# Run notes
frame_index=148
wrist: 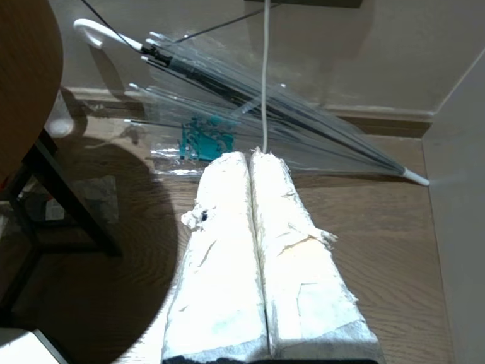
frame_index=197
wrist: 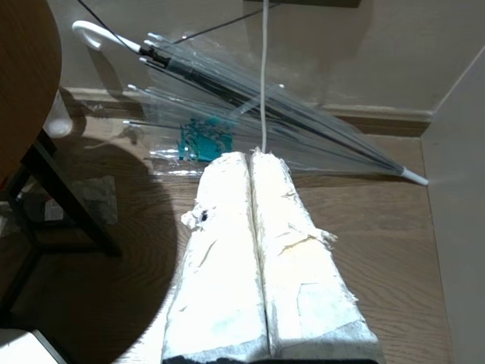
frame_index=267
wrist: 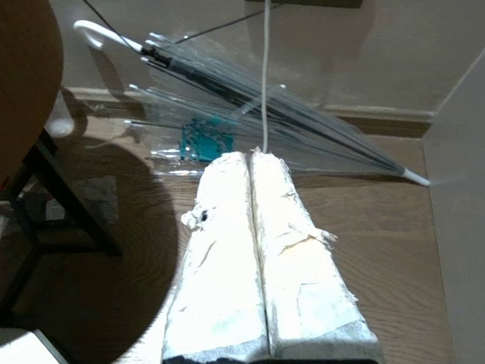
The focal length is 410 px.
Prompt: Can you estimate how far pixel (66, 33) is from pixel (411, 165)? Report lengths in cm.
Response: 69.3 cm.

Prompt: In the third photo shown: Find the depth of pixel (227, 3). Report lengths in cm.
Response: 60.6 cm.

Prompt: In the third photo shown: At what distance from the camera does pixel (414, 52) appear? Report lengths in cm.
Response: 68.0 cm.

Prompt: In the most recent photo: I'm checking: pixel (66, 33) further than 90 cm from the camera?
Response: Nope.

